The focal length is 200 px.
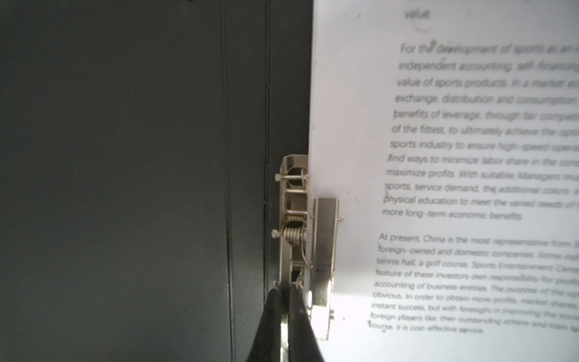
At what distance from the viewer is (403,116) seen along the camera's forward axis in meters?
0.083

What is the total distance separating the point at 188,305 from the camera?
13.1 centimetres

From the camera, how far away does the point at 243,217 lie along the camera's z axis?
114mm

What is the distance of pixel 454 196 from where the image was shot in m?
0.088

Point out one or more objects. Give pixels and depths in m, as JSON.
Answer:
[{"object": "metal spine clip", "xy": [301, 234], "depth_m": 0.092}, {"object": "files", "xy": [469, 157], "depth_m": 0.085}]

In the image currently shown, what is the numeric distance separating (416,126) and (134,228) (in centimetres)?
15.8

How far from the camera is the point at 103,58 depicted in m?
0.107

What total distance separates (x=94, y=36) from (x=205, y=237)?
0.115m

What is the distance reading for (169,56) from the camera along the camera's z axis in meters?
0.102

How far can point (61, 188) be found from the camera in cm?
12.6

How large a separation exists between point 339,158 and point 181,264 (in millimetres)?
110

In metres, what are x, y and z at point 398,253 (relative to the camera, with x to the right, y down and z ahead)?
(0.054, 0.031, 0.095)

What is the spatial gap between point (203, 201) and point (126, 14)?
0.311 ft

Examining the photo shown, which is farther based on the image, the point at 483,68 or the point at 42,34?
the point at 42,34

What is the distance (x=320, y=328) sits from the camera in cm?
10.1

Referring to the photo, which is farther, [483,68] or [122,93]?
[122,93]

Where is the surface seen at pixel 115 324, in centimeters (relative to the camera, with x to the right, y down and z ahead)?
(-11.7, 9.3, 14.3)
